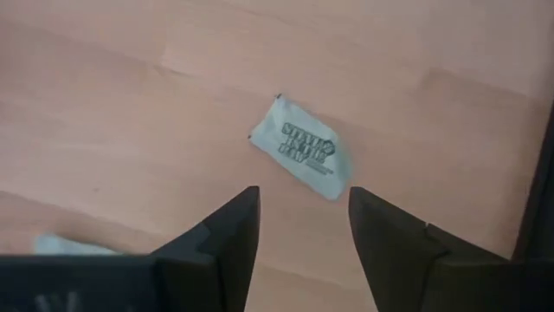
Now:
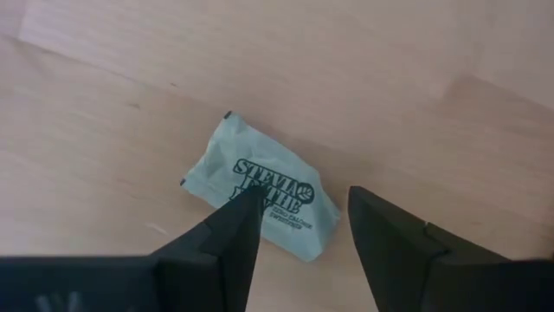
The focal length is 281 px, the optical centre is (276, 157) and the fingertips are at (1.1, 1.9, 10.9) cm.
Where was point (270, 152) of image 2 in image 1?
[305, 121]
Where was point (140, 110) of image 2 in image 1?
[224, 101]
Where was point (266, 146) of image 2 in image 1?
[302, 116]
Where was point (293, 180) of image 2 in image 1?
[320, 139]
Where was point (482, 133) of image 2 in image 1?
[452, 109]
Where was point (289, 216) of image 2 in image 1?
[318, 165]
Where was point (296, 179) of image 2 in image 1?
[322, 138]
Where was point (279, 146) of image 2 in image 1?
[310, 117]
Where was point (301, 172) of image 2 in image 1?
[325, 133]
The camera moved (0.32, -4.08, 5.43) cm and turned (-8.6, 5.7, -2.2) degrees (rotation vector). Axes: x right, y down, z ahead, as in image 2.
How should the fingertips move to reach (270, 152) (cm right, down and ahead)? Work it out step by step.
Match in image 1: (305, 121)
Lens distortion: small
Without the rotation = (305, 121) rotated by (8.6, -5.7, 2.2) degrees = (280, 78)
Parallax in y = 78 − 152 = -74 px
Pixels from centre = 78 − 157 = -79 px
Depth = (focal length × move down − pixels from centre × move ahead) ÷ parallax = (281 × (-4.08) − (-79) × 5.43) ÷ (-74) = (-1146.48 − (-428.97)) ÷ (-74) = -717.51 ÷ (-74) = 9.7 cm
Right of the camera = (x − centre x) × depth ÷ focal length = (270 − 276) × 9.7 ÷ 281 = -0.2 cm
Down from the camera = (y − centre y) × depth ÷ focal length = (152 − 157) × 9.7 ÷ 281 = -0.2 cm
From the fingertips = (right, down, depth) − fingertips = (-0.2, -0.2, 9.7) − (1.1, 1.9, 10.9) = (-1.3, -2.1, -1.2) cm
Is that point where the fingertips would close? no
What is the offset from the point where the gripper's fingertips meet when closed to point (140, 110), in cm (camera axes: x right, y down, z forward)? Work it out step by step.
Match in image 1: (224, 101)
Lens distortion: small
Without the rotation = (224, 101) rotated by (8.6, -5.7, 2.2) degrees = (195, 51)
Parallax in y = 51 − 110 = -59 px
Pixels from centre = 51 − 157 = -106 px
Depth = (focal length × move down − pixels from centre × move ahead) ÷ parallax = (281 × (-4.08) − (-106) × 5.43) ÷ (-59) = (-1146.48 − (-575.58)) ÷ (-59) = -570.9 ÷ (-59) = 9.7 cm
Right of the camera = (x − centre x) × depth ÷ focal length = (140 − 276) × 9.7 ÷ 281 = -4.7 cm
Down from the camera = (y − centre y) × depth ÷ focal length = (110 − 157) × 9.7 ÷ 281 = -1.6 cm
From the fingertips = (right, down, depth) − fingertips = (-4.7, -1.6, 9.7) − (1.1, 1.9, 10.9) = (-5.8, -3.5, -1.2) cm
Is that point where the fingertips would close? no
